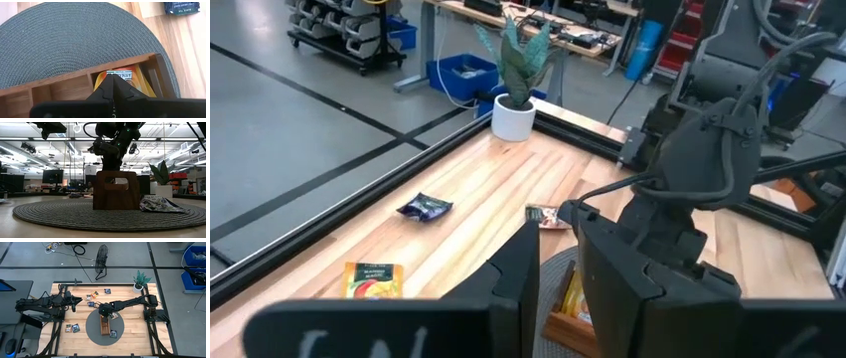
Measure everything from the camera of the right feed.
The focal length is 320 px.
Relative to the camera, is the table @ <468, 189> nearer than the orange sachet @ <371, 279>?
no
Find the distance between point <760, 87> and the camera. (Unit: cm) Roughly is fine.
25 centimetres
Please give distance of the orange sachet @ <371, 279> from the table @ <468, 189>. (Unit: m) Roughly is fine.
0.23 metres
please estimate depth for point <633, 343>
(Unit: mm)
63 millimetres
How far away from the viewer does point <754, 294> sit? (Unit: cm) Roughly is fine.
51 centimetres
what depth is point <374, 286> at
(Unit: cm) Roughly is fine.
38 centimetres
